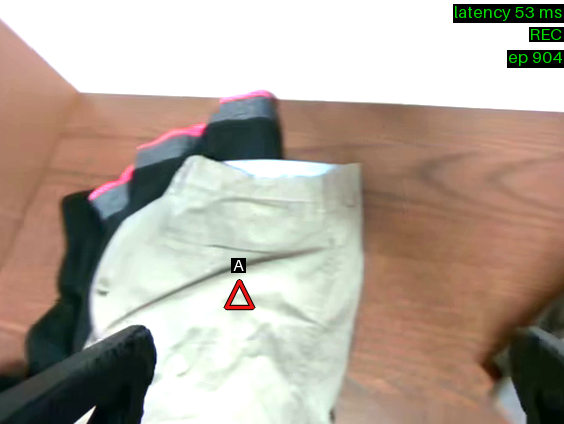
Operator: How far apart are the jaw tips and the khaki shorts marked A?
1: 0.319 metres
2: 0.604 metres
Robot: 1
